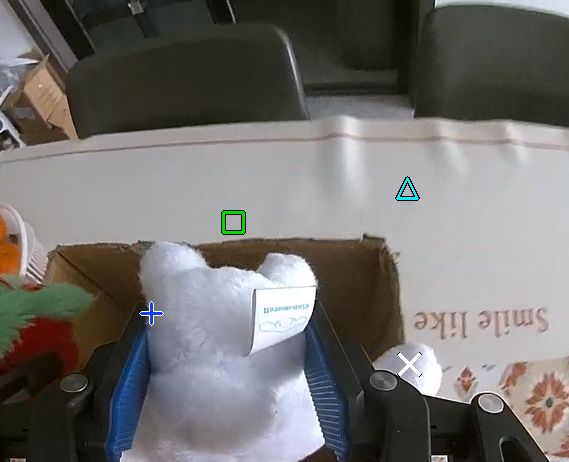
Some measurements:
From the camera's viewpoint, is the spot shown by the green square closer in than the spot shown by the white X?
no

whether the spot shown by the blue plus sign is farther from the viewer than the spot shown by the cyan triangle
no

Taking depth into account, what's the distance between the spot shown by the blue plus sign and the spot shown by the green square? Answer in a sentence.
The direct distance between the spot shown by the blue plus sign and the spot shown by the green square works out to 32 cm.

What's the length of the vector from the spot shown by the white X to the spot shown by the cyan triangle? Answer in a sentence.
The actual distance between the spot shown by the white X and the spot shown by the cyan triangle is close to 31 cm.

